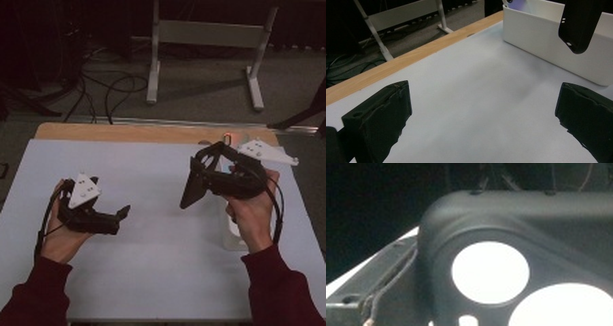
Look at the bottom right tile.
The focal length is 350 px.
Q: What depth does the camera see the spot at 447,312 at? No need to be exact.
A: The distance between the camera and the spot at 447,312 comes out to 89 mm.
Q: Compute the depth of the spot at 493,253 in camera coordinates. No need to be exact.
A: The picture puts the spot at 493,253 at a depth of 80 mm.
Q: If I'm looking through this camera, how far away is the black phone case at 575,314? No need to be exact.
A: The picture puts the black phone case at 575,314 at a depth of 84 mm.
